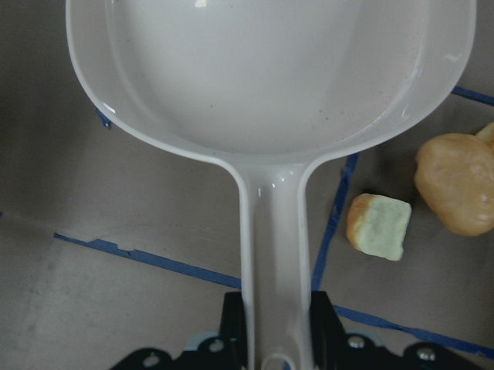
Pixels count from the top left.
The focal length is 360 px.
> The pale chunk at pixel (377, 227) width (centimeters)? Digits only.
5.7
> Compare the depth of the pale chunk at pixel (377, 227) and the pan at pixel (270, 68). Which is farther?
pale chunk
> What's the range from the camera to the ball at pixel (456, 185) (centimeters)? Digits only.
32.6
